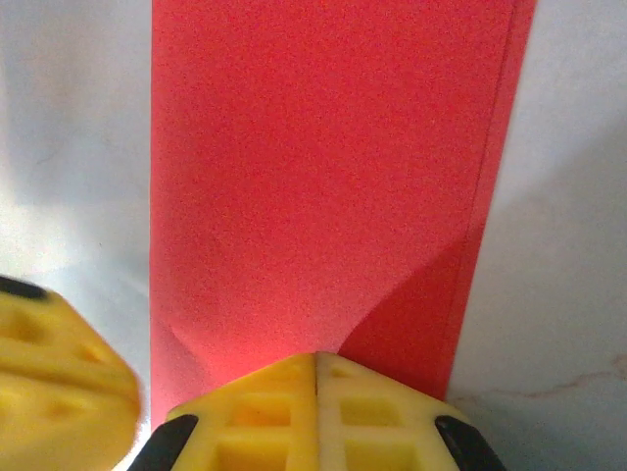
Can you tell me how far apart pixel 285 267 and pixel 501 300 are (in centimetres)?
5.0

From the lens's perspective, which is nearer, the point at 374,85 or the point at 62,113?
the point at 374,85

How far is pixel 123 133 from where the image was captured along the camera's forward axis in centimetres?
13.5

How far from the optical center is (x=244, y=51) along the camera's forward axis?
94 mm

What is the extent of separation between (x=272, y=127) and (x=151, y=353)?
10.4 centimetres

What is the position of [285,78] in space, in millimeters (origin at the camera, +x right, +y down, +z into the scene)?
(-6, -36, 88)

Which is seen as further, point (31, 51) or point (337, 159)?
point (31, 51)

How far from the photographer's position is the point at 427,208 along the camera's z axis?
7.2 centimetres

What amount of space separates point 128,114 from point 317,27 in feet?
0.27

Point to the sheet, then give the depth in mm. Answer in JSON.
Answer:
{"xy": [323, 167], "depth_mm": 85}

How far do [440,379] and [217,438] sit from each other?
4.4cm

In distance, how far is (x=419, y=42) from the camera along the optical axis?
0.07m

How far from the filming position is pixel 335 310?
89 mm

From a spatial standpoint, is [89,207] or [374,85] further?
[89,207]

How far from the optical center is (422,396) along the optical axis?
0.230ft

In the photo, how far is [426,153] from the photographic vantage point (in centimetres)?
7.1

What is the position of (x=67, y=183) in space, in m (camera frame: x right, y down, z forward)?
(-0.110, -0.024, 0.172)

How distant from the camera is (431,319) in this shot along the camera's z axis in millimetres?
75
